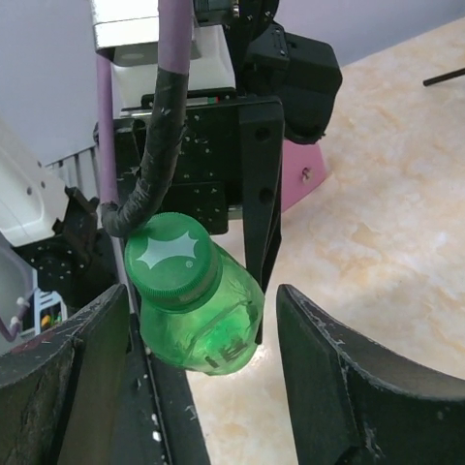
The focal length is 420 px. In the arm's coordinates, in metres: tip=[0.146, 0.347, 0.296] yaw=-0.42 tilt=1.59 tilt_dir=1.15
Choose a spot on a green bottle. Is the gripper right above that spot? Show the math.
Green bottle: pixel (201, 302)
Where the gripper would land: (203, 293)
Offset right in the image ≈ -0.001 m
Offset up in the image ≈ -0.005 m
Image right, in the arm's axes = (cos(yaw), sin(yaw)) = (cos(-0.42), sin(-0.42)) = (0.913, -0.408)
Image up, in the arm's axes = (-sin(yaw), cos(yaw)) = (0.408, 0.913)
Move = offset right × image right + offset up × image up = -0.001 × (0.913, -0.408) + (-0.005) × (0.408, 0.913) = (-0.003, -0.004) m
New position = tip + move = (0.146, 0.347) + (-0.003, -0.004) = (0.143, 0.343) m
Distance to move = √((-0.003)² + (-0.004)²) = 0.005 m
Lined up (within 0.02 m)? 0.005 < 0.02, so yes
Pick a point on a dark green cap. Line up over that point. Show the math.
Dark green cap: pixel (172, 261)
Where the gripper would land: (203, 293)
Offset right in the image ≈ -0.005 m
Offset up in the image ≈ -0.002 m
Image right, in the arm's axes = (cos(yaw), sin(yaw)) = (cos(-0.42), sin(-0.42)) = (0.913, -0.408)
Image up, in the arm's axes = (-sin(yaw), cos(yaw)) = (0.408, 0.913)
Move = offset right × image right + offset up × image up = -0.005 × (0.913, -0.408) + (-0.002) × (0.408, 0.913) = (-0.005, 0.000) m
New position = tip + move = (0.146, 0.347) + (-0.005, 0.000) = (0.141, 0.347) m
Distance to move = √((-0.005)² + 0.000²) = 0.005 m
Lined up before the move (within 0.02 m)? 0.005 < 0.02, so yes
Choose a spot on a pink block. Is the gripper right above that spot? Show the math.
Pink block: pixel (303, 165)
Where the gripper would land: (203, 293)
Offset right in the image ≈ 0.065 m
Offset up in the image ≈ 0.321 m
Image right, in the arm's axes = (cos(yaw), sin(yaw)) = (cos(-0.42), sin(-0.42)) = (0.913, -0.408)
Image up, in the arm's axes = (-sin(yaw), cos(yaw)) = (0.408, 0.913)
Move = offset right × image right + offset up × image up = 0.065 × (0.913, -0.408) + 0.321 × (0.408, 0.913) = (0.190, 0.267) m
New position = tip + move = (0.146, 0.347) + (0.190, 0.267) = (0.336, 0.614) m
Distance to move = √(0.190² + 0.267²) = 0.328 m
Lined up (within 0.02 m)? 0.328 ≥ 0.02, so no
